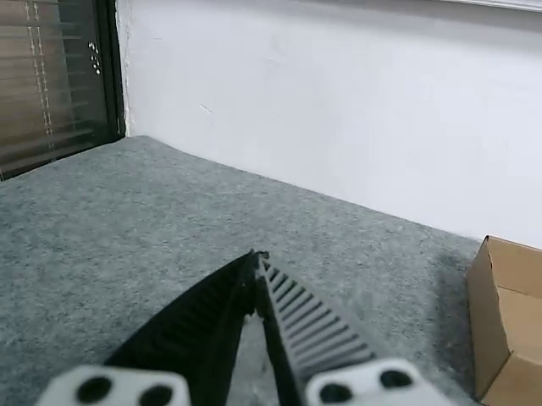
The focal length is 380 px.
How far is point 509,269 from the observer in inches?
14.36

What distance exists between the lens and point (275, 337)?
0.095 m

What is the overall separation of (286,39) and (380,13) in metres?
0.107

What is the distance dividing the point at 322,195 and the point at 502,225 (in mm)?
211

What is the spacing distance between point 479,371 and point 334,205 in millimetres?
258

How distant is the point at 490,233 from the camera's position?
44.3 centimetres

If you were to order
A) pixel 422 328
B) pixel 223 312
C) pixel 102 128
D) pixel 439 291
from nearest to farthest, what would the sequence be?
pixel 223 312 → pixel 422 328 → pixel 439 291 → pixel 102 128

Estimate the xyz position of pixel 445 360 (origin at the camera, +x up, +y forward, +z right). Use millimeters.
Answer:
(-122, 295, 134)

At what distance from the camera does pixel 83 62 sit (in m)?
0.530

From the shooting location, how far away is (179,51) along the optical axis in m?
0.508

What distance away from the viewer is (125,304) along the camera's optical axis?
30.6 cm

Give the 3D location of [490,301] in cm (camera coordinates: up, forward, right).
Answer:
(-7.6, 29.3, 16.7)

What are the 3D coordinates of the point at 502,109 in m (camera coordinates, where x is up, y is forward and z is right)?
(0.095, 0.392, 0.236)

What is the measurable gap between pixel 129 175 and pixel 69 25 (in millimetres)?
214

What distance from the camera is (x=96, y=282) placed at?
32.4 centimetres

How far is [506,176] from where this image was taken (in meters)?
0.414

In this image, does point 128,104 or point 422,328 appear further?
point 128,104

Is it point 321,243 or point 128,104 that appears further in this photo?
point 128,104

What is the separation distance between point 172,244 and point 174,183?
0.132 m

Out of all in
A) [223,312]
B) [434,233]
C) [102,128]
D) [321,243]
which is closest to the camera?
[223,312]

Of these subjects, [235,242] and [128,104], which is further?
[128,104]

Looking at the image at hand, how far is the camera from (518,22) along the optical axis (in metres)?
0.361

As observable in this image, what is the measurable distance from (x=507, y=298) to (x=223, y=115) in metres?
0.389
